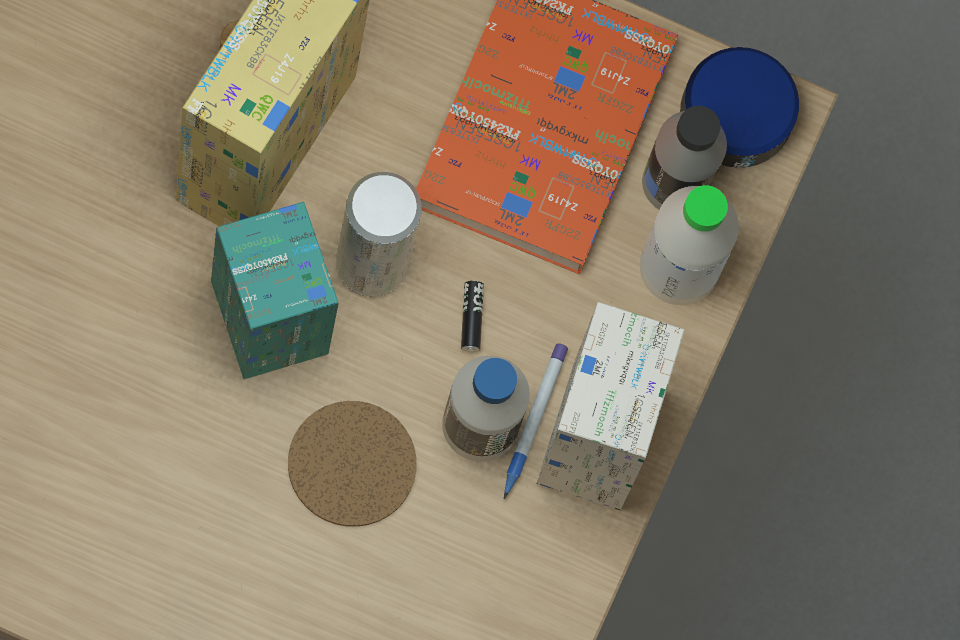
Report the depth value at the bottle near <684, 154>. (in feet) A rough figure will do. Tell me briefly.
Roughly 10 feet from the viewpoint.
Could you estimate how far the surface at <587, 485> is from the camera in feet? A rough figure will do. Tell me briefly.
Approximately 10 feet.
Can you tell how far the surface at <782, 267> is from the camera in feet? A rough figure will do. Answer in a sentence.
I'd say 14 feet.
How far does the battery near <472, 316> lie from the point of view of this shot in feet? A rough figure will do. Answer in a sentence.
I'd say 10 feet.
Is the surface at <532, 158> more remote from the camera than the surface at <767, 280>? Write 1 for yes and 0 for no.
0
